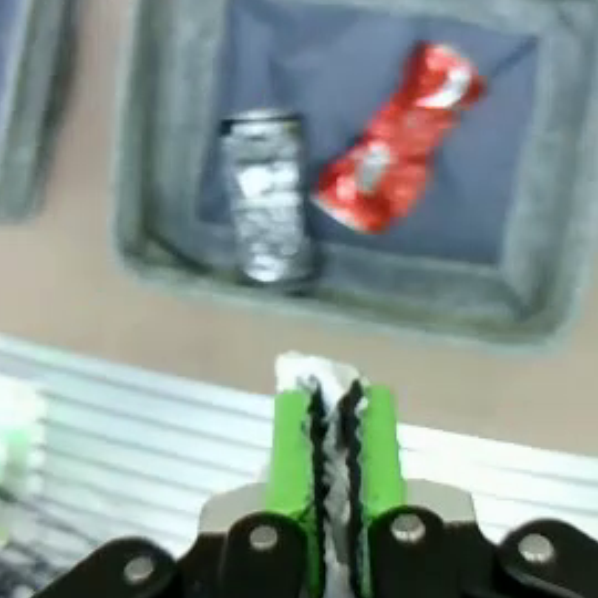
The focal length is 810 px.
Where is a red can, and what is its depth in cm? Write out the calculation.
Position in the image: (370, 184)
Endpoints: (343, 222), (464, 58)
Apparent span = √((464 - 343)² + (222 - 58)²) = 204 px
Physical span ≈ 12.2 cm
Distance = focal length · physical span / apparent span = 810 · 12.2 / 204 = 48.4 cm
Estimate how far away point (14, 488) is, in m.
0.766
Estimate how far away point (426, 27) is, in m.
0.510
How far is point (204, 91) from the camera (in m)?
0.534
